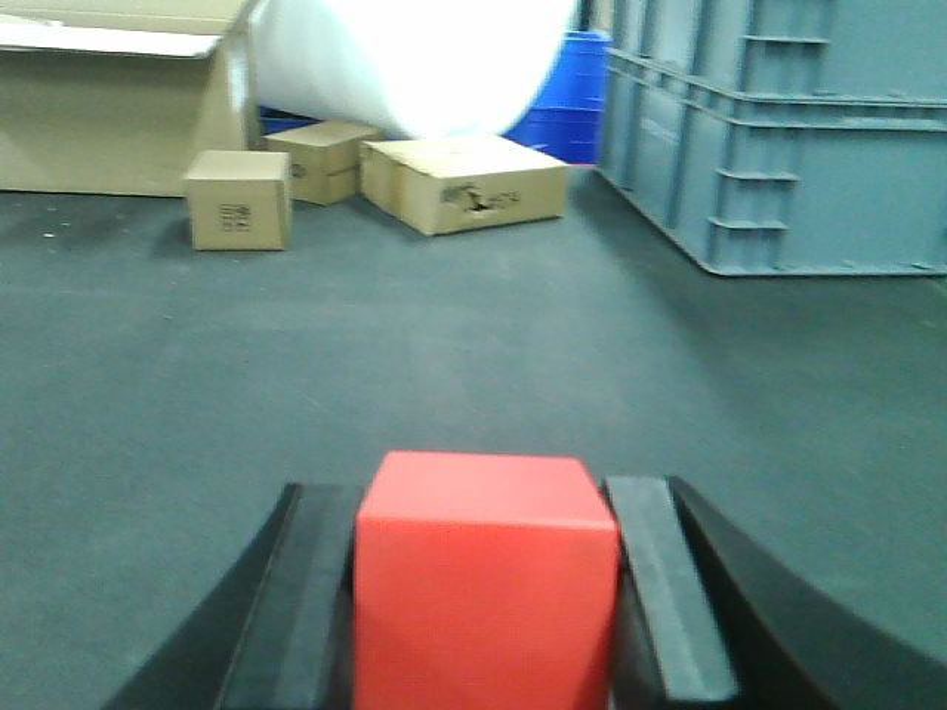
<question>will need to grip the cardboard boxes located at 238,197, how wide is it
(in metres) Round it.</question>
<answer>roughly 0.12 m</answer>
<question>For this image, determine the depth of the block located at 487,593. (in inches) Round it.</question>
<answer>roughly 4 in</answer>
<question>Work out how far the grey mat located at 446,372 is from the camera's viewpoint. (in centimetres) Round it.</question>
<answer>roughly 70 cm</answer>
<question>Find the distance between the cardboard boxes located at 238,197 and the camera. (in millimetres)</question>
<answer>roughly 917 mm</answer>
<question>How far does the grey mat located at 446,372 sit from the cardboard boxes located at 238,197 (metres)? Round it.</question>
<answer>roughly 0.40 m</answer>
